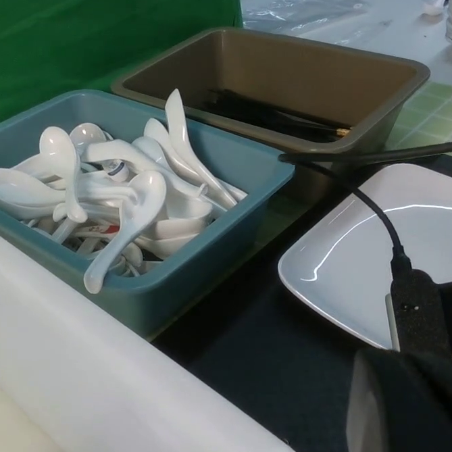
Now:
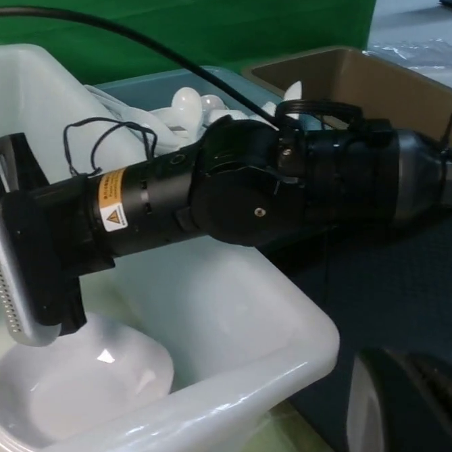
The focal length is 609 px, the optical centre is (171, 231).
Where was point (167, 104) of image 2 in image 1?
[35, 151]
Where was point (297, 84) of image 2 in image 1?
[175, 90]
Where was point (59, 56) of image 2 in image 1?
out of view
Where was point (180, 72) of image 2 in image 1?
[41, 108]
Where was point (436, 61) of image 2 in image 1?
[317, 14]
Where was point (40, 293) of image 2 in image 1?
out of view
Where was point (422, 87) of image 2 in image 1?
[313, 53]
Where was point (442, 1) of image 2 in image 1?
out of view
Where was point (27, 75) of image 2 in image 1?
out of view
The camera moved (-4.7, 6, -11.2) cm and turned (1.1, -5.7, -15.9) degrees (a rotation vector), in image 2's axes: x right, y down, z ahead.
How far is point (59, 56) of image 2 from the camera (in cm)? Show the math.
In image 1: out of view, so can't triangulate
Estimated depth ≈ 71.4 cm
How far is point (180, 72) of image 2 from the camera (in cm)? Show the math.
In image 1: (41, 108)
Lens distortion: small
Without the rotation = (41, 108) rotated by (-1.1, 5.7, 15.9) degrees = (139, 99)
Shift in x = 139 − 180 = -41 px
Pixels from centre = 139 − 171 = -32 px
Depth = (focal length × move right − pixels from centre × move ahead) / shift = (609 × (-4.7) − (-32) × (-11.2)) / (-41) = (-2862.3 − 358.4) / (-41) = -3220.7 / (-41) = 78.6 cm
